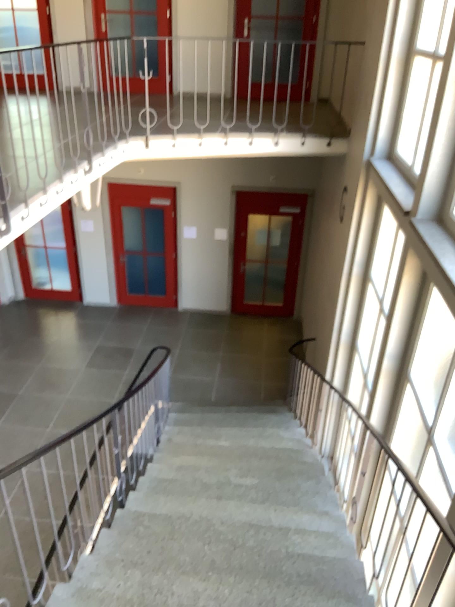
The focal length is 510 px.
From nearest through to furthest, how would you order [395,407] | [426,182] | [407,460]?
[426,182] < [407,460] < [395,407]

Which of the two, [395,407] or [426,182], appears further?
[395,407]

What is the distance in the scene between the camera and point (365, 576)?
2889mm

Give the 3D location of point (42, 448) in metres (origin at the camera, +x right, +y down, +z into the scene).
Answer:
(-0.85, 0.70, 2.34)

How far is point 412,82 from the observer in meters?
3.86

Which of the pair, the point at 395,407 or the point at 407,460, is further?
the point at 395,407

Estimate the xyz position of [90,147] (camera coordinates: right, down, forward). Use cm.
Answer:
(-116, -127, 431)

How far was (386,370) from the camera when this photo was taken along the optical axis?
3.91 metres

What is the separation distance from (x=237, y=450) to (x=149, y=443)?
0.84 metres

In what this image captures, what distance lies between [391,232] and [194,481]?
2.69 meters

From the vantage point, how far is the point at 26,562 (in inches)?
85.8

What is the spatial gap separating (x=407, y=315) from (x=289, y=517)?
5.36ft

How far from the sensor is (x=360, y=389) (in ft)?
15.3

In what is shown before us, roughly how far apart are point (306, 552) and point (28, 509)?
1725 millimetres

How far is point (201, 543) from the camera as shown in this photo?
315 centimetres

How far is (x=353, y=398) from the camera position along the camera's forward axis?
15.3 feet

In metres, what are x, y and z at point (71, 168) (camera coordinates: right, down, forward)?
(-1.24, -1.03, 4.07)

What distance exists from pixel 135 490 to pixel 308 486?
1.41 metres

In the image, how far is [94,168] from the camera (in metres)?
4.42

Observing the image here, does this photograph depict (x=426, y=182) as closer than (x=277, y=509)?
Yes

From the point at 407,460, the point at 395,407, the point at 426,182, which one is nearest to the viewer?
the point at 426,182

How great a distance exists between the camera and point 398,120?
167 inches

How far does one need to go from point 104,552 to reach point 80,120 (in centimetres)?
321
